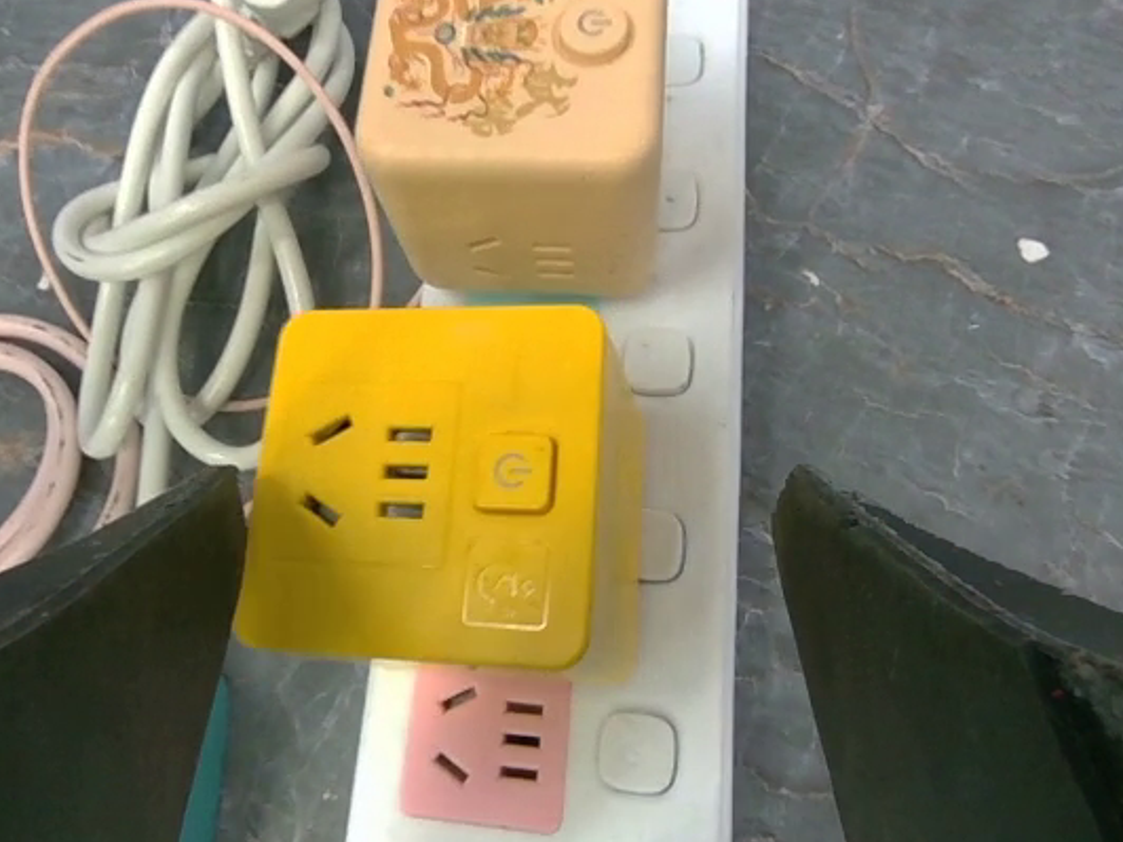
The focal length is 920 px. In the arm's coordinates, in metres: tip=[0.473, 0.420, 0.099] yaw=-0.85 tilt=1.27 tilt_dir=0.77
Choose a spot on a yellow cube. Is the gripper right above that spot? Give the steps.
Yellow cube: at (446, 513)
Spot straight below the gripper: (509, 483)
Error right in the picture ≈ -0.010 m
Error up in the picture ≈ -0.006 m
Picture right, in the arm's axes = (cos(yaw), sin(yaw)) = (cos(-0.85), sin(-0.85)) = (0.660, -0.751)
Picture up, in the arm's axes = (-sin(yaw), cos(yaw)) = (0.751, 0.660)
Move = error right × picture right + error up × picture up = -0.010 × (0.660, -0.751) + (-0.006) × (0.751, 0.660) = (-0.011, 0.004) m
Target = tip + move = (0.473, 0.420) + (-0.011, 0.004) = (0.462, 0.424) m
Length of the move = √((-0.011)² + 0.004²) = 0.012 m
Lined up (within 0.02 m)? 0.012 < 0.02, so yes
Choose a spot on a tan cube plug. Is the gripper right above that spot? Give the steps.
Tan cube plug: at (514, 87)
Spot straight below the gripper: (509, 483)
Error right in the picture ≈ 0.002 m
Error up in the picture ≈ 0.071 m
Picture right, in the arm's axes = (cos(yaw), sin(yaw)) = (cos(-0.85), sin(-0.85)) = (0.660, -0.751)
Picture up, in the arm's axes = (-sin(yaw), cos(yaw)) = (0.751, 0.660)
Move = error right × picture right + error up × picture up = 0.002 × (0.660, -0.751) + 0.071 × (0.751, 0.660) = (0.055, 0.045) m
Target = tip + move = (0.473, 0.420) + (0.055, 0.045) = (0.528, 0.465) m
Length of the move = √(0.055² + 0.045²) = 0.071 m
Lined up (within 0.02 m)? 0.071 ≥ 0.02, so no
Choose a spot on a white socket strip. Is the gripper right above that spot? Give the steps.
White socket strip: at (644, 832)
Spot straight below the gripper: (509, 483)
Error right in the picture ≈ 0.017 m
Error up in the picture ≈ -0.056 m
Picture right, in the arm's axes = (cos(yaw), sin(yaw)) = (cos(-0.85), sin(-0.85)) = (0.660, -0.751)
Picture up, in the arm's axes = (-sin(yaw), cos(yaw)) = (0.751, 0.660)
Move = error right × picture right + error up × picture up = 0.017 × (0.660, -0.751) + (-0.056) × (0.751, 0.660) = (-0.031, -0.050) m
Target = tip + move = (0.473, 0.420) + (-0.031, -0.050) = (0.442, 0.370) m
Length of the move = √((-0.031)² + (-0.050)²) = 0.059 m
Lined up (within 0.02 m)? 0.059 ≥ 0.02, so no
